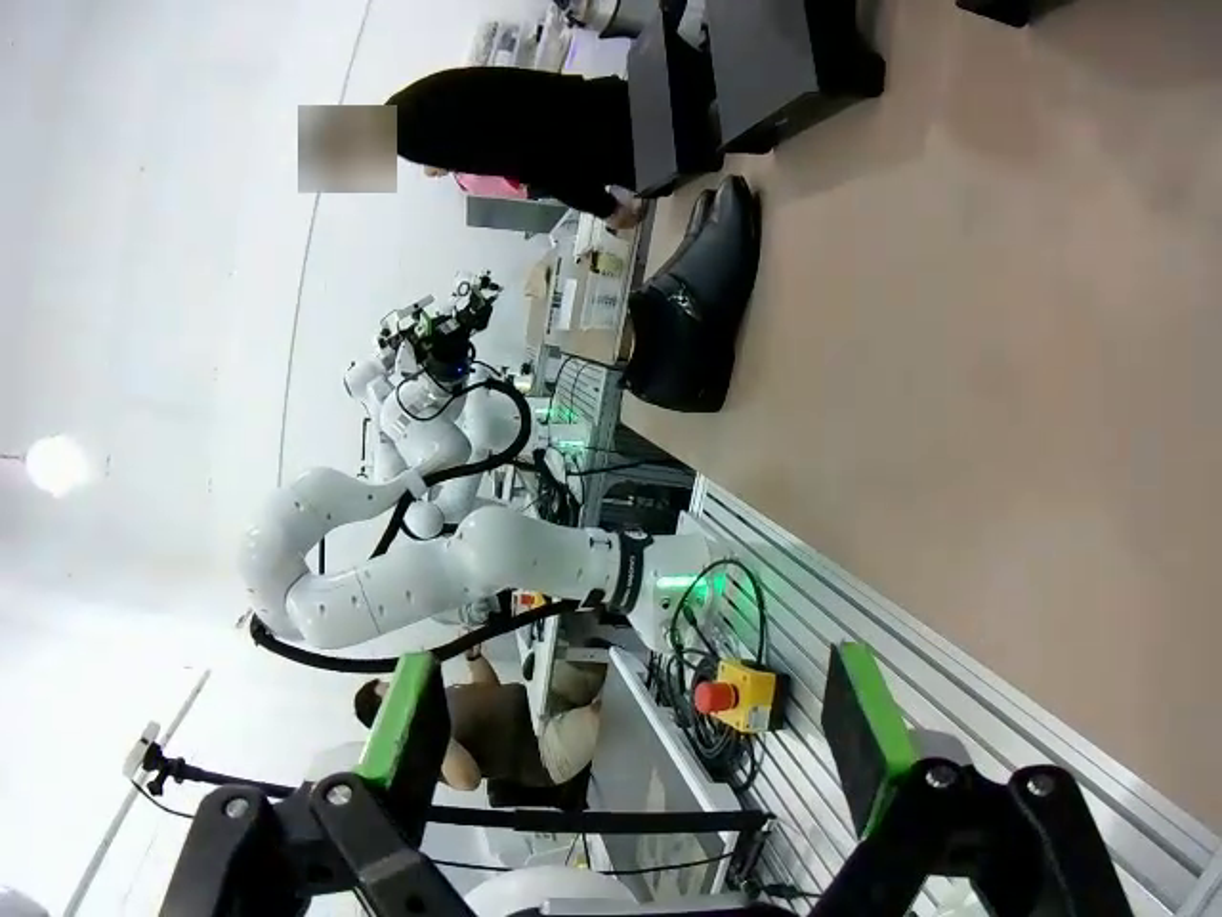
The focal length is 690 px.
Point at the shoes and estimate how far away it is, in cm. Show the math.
Pixel: (692, 295)
Edge pixels: (648, 279), (746, 303)
Apparent size = √((746 - 648)² + (303 - 279)²) = 101 px
Real size ≈ 11.2 cm
Depth = focal length · real size / apparent size = 690 · 11.2 / 101 = 76.5 cm
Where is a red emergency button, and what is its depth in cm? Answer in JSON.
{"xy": [728, 694], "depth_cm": 77.3}
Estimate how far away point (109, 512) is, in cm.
397.4
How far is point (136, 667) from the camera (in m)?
2.886
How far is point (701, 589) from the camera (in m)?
1.021
